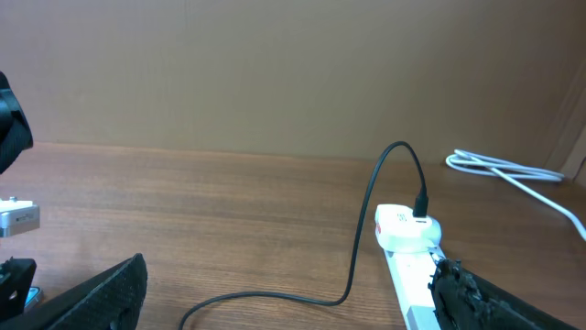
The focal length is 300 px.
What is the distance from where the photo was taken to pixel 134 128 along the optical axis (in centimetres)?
63.9

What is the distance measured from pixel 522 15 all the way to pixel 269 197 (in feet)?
1.767

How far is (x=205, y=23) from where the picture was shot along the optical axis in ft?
1.776

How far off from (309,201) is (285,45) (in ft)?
0.958

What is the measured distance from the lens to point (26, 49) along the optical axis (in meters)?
0.576

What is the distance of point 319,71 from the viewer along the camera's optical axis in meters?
0.570

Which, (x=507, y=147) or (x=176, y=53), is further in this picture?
(x=507, y=147)

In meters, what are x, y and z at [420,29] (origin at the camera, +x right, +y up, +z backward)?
(0.235, 0.242, -0.530)

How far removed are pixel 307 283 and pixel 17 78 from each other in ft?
2.325

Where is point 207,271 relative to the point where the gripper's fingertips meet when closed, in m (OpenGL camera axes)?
(-0.094, -0.088, -0.244)

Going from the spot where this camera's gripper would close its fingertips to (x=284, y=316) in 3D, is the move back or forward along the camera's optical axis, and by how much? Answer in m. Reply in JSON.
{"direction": "forward", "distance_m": 0.196}

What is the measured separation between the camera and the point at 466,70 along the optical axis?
0.557 meters

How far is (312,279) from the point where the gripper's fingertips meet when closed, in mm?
260

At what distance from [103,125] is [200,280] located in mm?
486

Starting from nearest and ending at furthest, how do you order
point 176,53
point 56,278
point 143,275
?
point 143,275 < point 56,278 < point 176,53

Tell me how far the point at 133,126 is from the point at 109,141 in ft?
0.242

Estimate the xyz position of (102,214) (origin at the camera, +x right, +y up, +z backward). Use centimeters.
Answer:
(-27.3, -7.2, -42.8)

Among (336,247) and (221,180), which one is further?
(221,180)

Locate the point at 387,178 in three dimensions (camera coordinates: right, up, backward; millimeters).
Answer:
(187, -27, -569)

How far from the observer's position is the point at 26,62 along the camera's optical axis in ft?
1.929

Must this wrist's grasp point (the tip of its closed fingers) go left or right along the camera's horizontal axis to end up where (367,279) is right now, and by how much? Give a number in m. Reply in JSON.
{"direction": "right", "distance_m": 0.089}

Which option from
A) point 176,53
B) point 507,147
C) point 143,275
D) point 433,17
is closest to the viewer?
point 143,275

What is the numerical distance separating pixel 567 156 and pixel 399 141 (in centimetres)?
35.0

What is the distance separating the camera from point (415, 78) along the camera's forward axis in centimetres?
56.8

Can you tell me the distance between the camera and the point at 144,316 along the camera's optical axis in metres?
0.284

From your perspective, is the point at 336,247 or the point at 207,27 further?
the point at 207,27

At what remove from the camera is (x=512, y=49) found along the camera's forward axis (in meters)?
0.536
